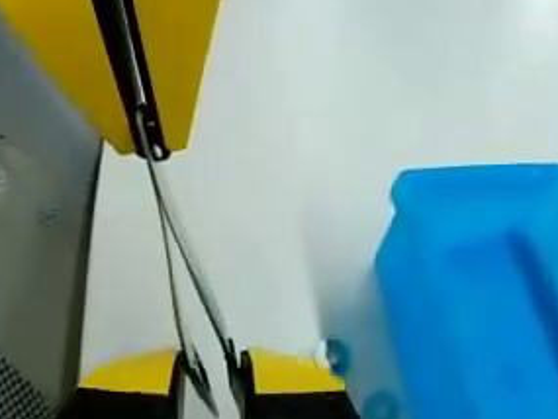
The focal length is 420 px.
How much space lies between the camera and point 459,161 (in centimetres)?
25.8

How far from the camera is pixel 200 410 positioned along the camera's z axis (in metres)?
0.146

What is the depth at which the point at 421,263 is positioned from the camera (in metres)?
0.151

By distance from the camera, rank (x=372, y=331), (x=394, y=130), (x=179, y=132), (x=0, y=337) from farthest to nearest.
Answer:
(x=394, y=130) → (x=372, y=331) → (x=0, y=337) → (x=179, y=132)

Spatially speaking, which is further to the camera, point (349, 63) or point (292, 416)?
point (349, 63)

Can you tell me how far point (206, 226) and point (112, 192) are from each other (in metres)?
0.054

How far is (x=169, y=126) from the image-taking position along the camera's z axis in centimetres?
6.8

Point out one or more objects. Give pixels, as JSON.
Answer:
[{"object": "thin metal tweezers", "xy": [192, 271]}]

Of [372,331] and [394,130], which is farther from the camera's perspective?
[394,130]

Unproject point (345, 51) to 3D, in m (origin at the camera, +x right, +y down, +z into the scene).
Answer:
(0.060, -0.130, 0.329)

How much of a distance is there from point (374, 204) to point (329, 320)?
7.5 centimetres

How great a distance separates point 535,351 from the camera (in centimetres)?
17.2

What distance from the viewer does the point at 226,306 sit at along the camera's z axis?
17.7cm

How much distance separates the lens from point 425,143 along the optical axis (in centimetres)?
26.5

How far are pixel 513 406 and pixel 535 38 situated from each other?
47.9 centimetres

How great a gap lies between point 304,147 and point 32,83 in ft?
0.527

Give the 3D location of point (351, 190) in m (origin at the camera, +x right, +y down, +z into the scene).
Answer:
(0.041, -0.010, 0.229)

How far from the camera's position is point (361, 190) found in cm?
23.1
